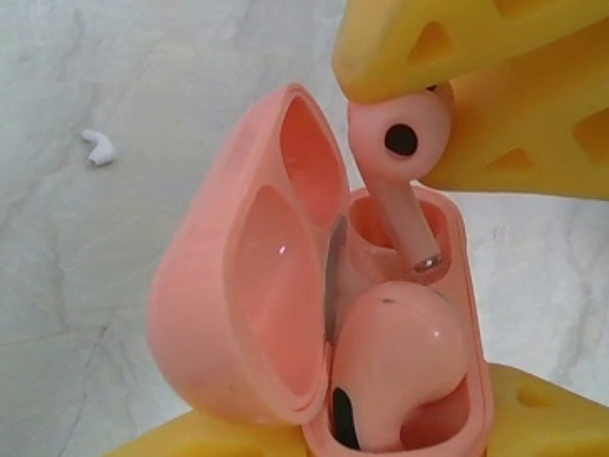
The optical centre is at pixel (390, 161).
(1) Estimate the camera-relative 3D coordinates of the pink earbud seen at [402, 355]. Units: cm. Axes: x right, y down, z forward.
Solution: (0.1, 2.0, 6.7)
